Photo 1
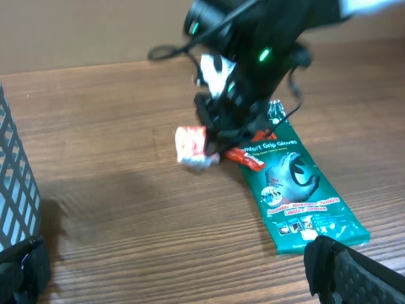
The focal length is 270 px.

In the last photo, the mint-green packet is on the right.
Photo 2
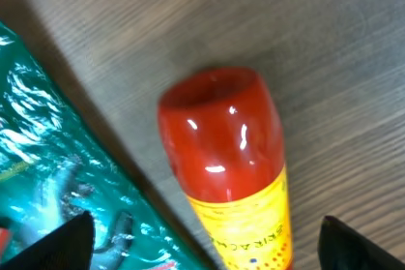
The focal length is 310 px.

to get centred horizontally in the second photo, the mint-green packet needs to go right.
